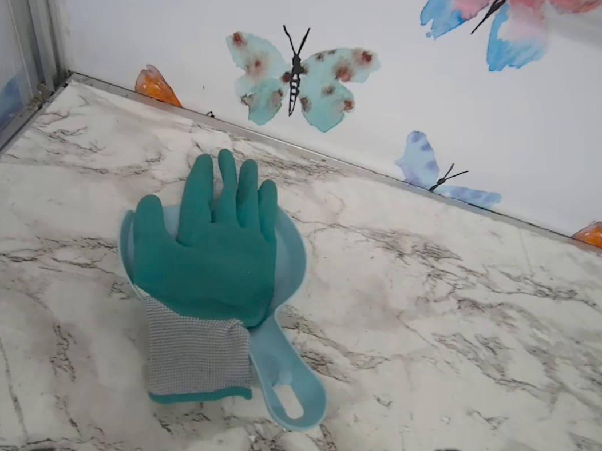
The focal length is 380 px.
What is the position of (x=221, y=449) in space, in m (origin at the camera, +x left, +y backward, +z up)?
(0.051, -0.231, -0.133)

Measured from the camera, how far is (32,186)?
0.296 meters

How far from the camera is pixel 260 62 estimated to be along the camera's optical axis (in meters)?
0.406

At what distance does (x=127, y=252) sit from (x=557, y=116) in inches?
16.46

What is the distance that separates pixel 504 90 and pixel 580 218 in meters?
0.191

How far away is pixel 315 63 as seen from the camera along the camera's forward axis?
1.329 feet

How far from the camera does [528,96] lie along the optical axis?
415 millimetres

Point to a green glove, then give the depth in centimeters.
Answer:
(210, 254), 28.8 centimeters

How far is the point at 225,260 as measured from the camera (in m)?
0.288

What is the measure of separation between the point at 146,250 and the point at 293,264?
114 mm

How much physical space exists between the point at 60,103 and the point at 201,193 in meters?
0.190

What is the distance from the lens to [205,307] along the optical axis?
0.848ft

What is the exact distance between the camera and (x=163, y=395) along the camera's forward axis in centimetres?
22.4

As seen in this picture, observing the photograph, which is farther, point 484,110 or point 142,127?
point 484,110

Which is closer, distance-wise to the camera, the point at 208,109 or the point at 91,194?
the point at 91,194

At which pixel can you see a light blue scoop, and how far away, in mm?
(289, 391), 248 mm

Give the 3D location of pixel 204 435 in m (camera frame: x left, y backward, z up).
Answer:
(0.062, -0.232, -0.125)

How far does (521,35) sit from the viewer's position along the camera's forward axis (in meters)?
0.381

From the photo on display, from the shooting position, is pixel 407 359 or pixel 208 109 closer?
pixel 407 359
